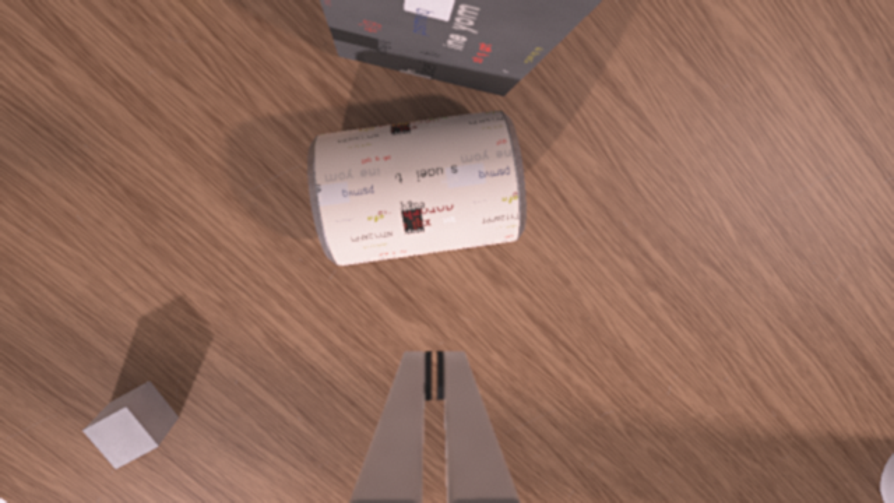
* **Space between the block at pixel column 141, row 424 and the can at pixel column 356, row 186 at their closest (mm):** 166
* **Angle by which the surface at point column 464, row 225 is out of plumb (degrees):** 62
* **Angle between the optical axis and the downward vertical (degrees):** 16
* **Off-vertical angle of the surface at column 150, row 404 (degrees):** 0
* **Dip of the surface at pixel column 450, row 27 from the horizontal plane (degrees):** 78
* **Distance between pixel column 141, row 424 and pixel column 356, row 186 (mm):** 218
